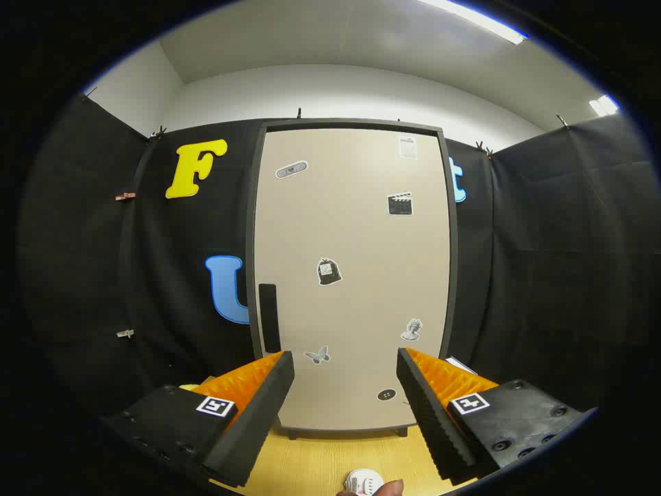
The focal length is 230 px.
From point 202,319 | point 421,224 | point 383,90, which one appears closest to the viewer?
point 421,224

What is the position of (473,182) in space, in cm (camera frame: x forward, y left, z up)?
(97.5, -74.5, 41.1)

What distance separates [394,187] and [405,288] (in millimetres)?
214

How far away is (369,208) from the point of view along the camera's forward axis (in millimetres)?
394

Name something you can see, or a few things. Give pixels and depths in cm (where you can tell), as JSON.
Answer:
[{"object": "white shoe", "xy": [362, 481]}, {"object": "shoe cabinet", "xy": [350, 276], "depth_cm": 39.2}, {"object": "slim black vertical handle", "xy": [269, 317], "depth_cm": 39.8}, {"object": "wooden table", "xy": [312, 462]}]

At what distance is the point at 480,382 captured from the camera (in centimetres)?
7.8

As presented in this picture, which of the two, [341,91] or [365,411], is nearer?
[365,411]

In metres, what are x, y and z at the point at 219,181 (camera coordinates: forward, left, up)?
(0.830, 0.468, 0.321)

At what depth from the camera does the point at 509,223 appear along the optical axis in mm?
861

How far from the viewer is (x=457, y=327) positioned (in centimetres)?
92.8

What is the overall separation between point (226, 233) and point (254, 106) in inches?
31.68

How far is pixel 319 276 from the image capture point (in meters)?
0.40

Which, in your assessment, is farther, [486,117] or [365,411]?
[486,117]

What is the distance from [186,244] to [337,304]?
0.74 meters

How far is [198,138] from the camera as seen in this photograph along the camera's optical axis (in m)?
0.83

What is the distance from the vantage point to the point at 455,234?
1.227 feet

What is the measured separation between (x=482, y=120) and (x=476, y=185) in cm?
67.3

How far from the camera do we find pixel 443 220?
1.244 feet
